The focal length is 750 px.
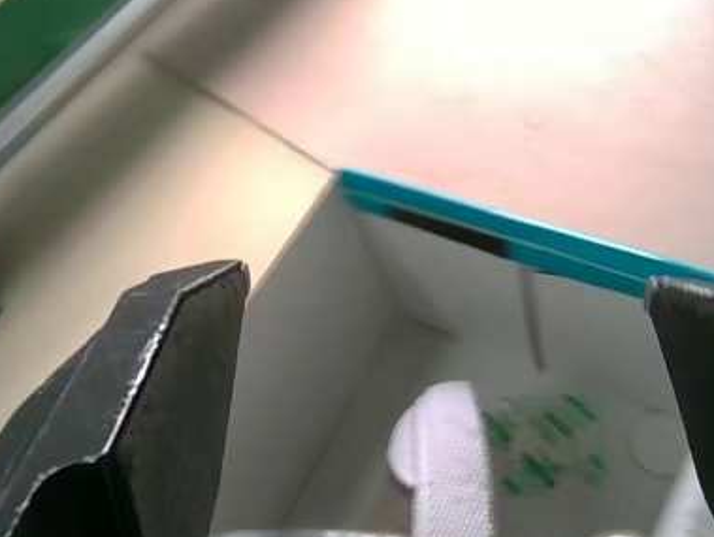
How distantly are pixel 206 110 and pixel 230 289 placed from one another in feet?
1.156

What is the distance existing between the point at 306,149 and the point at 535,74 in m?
0.124

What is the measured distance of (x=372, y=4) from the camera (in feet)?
1.442

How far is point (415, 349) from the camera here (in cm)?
30.2

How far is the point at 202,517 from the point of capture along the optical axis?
0.076m

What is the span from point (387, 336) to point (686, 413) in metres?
0.219

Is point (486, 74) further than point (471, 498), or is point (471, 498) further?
point (486, 74)

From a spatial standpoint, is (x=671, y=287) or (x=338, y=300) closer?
(x=671, y=287)

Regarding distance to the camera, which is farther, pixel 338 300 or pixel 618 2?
pixel 618 2

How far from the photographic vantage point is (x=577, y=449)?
257 millimetres

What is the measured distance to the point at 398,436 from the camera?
0.271 m

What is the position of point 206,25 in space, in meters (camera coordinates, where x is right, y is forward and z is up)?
(-0.094, 0.471, 0.154)

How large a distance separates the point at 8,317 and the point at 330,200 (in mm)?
205

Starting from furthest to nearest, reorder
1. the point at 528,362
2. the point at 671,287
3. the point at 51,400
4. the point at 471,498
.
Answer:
the point at 528,362 → the point at 471,498 → the point at 671,287 → the point at 51,400

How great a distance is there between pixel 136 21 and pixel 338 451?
234 millimetres

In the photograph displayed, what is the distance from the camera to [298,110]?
15.95 inches

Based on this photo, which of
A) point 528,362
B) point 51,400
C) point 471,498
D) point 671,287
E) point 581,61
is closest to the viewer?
point 51,400

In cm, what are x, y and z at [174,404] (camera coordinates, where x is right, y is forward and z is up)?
(-1.7, 7.0, -1.3)

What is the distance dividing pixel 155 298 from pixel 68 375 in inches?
0.52

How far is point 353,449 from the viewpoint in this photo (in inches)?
11.25

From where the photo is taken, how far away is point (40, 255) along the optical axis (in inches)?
15.46

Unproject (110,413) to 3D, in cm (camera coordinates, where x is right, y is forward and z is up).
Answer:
(-2.0, 6.2, -1.2)

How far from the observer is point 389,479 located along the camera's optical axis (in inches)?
10.72
